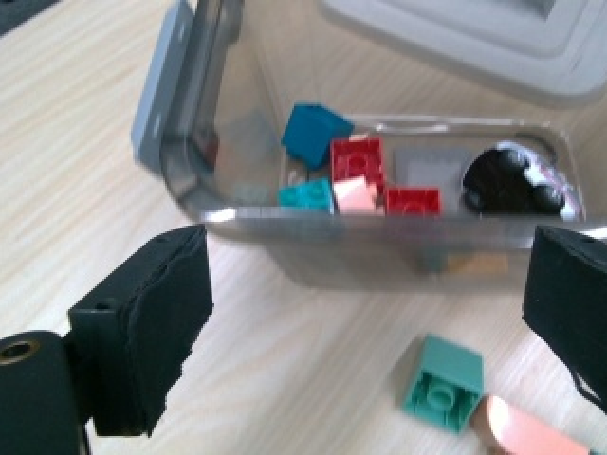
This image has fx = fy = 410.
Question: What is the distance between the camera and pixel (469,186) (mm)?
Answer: 252 mm.

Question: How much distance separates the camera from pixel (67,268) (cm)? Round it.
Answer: 27 cm.

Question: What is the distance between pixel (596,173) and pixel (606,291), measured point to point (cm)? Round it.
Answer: 25 cm.

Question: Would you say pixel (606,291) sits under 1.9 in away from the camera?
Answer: No.

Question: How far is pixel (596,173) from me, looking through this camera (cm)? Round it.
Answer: 26 cm.

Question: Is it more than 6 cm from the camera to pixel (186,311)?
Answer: Yes.

